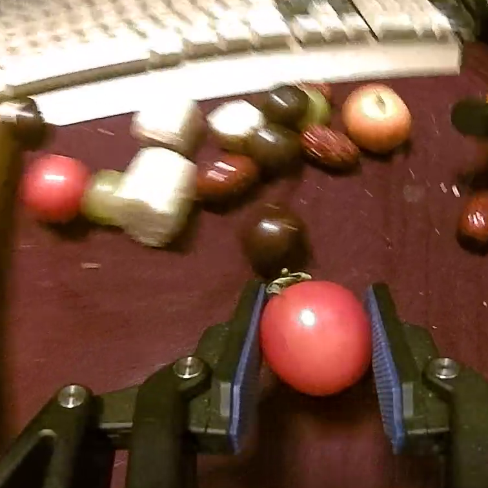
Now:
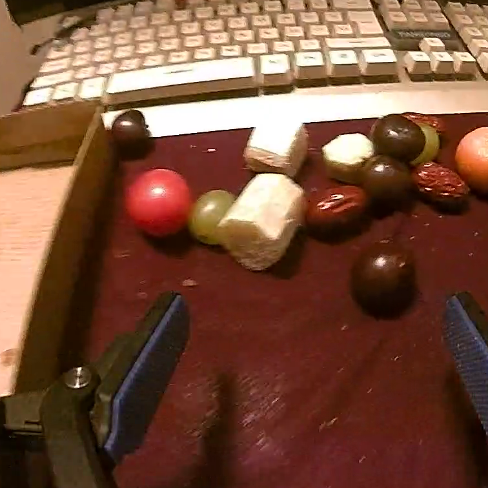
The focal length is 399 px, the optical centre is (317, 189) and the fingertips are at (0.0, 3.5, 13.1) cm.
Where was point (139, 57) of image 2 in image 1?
[32, 45]
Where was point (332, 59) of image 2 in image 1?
[222, 33]
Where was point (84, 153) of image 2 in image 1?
out of view
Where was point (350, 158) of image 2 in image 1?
[240, 129]
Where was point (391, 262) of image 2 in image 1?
[282, 228]
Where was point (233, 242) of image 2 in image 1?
[128, 221]
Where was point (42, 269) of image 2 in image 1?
out of view
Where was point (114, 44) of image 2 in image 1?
[8, 34]
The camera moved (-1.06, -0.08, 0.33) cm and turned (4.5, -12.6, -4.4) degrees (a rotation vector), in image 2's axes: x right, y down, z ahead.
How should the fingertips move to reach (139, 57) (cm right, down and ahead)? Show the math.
In image 1: (32, 45)
Lens distortion: too large to triangulate
Estimated depth ≈ 26.2 cm
Right of the camera ≈ -13.1 cm
Down from the camera ≈ -9.7 cm
Offset = (right, down, depth) - fingertips = (-13.1, -9.7, 26.2) - (0.0, 3.5, 13.1) = (-13.1, -13.2, 13.1) cm
Between the fingers? no
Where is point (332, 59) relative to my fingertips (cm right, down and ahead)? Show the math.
In image 1: (222, 33)
Lens distortion: too large to triangulate
Estimated depth ≈ 25.6 cm
Right of the camera ≈ 1.0 cm
Down from the camera ≈ -8.7 cm
Offset = (right, down, depth) - fingertips = (1.0, -8.7, 25.6) - (0.0, 3.5, 13.1) = (1.0, -12.2, 12.5) cm
Between the fingers? no
